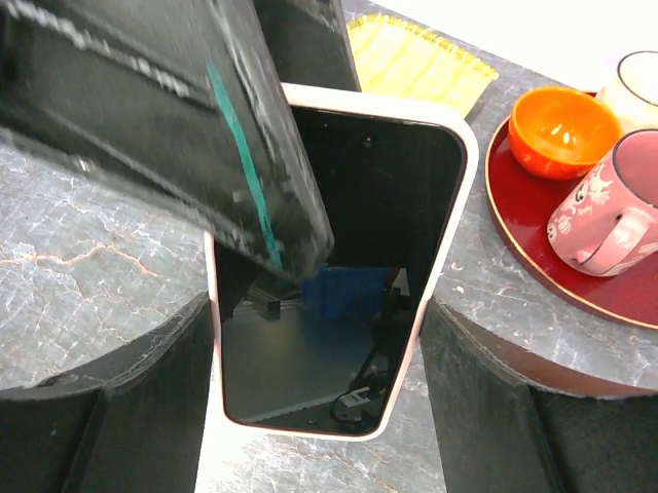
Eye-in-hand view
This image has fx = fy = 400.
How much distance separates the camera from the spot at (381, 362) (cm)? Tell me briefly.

About 15.2 cm from the camera.

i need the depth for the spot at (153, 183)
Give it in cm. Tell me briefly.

Somewhere near 8.0 cm.

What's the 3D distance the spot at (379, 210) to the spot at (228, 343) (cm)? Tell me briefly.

Approximately 7.7 cm.

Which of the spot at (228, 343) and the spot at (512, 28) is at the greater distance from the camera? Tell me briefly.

The spot at (512, 28) is deeper.

